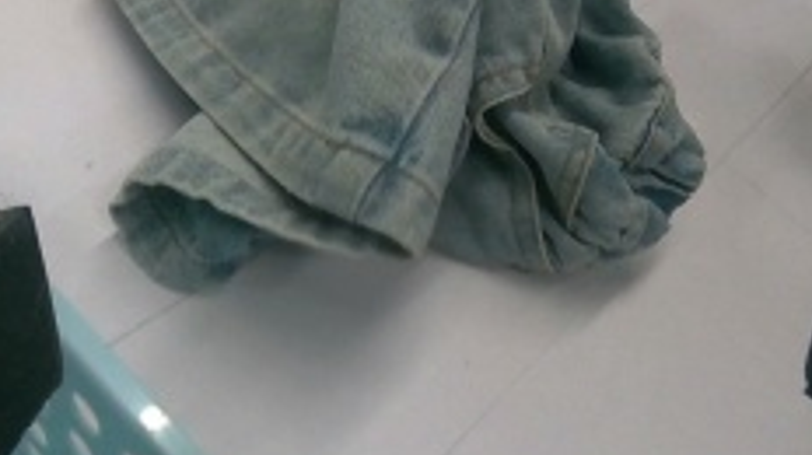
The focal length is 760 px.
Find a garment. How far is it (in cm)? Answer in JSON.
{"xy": [414, 96], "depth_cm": 20.5}
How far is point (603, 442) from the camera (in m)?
0.260
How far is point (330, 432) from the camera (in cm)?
22.9
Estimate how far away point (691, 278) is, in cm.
32.2
